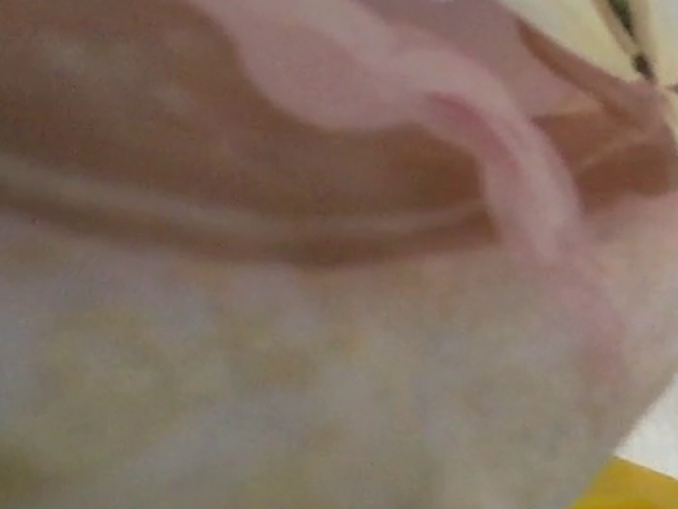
- Please estimate the fingertips' distance from the tin box at (302, 193). In cm, please.
- 5.3 centimetres
